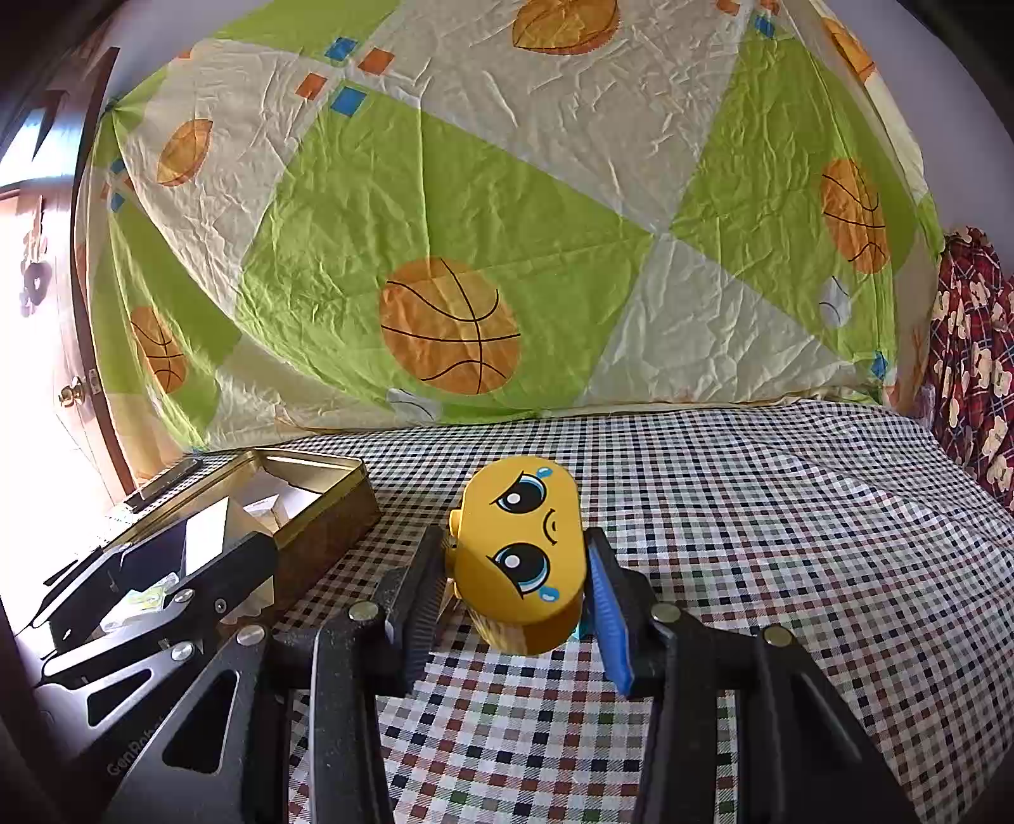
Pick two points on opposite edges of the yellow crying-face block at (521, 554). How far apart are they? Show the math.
Physical size: about 3.9 cm
Endpoints: (451, 555), (585, 554)
Size in the image = sqrt((585 - 451)^2 + (555 - 554)^2) = 134 px
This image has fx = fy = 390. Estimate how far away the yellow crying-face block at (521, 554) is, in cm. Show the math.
Distance from the camera = focal length * physical size / size in the image = 390 * 3.9 / 134 = 11.4 cm
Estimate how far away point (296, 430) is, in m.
0.51
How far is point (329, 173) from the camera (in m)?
0.34
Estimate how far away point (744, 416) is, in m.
0.40
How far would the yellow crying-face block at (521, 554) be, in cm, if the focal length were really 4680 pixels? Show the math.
Distance from the camera = focal length * physical size / size in the image = 4680 * 3.9 / 134 = 136.2 cm
